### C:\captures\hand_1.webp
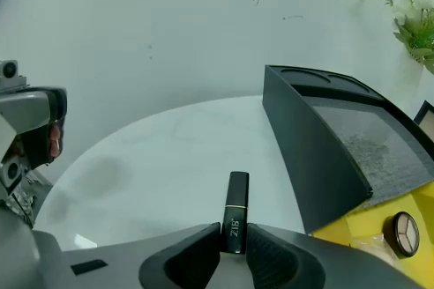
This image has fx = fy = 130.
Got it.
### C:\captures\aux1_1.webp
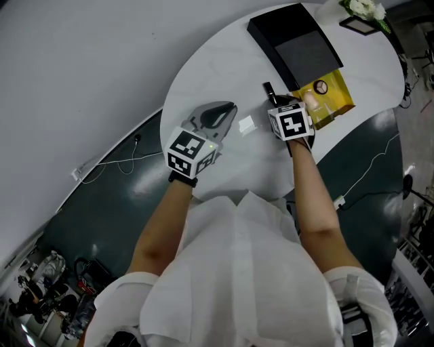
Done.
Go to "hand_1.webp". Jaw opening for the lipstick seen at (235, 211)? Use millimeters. 19
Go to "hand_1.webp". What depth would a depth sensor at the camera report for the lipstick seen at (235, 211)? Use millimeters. 110
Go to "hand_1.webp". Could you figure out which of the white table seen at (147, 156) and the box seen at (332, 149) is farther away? white table
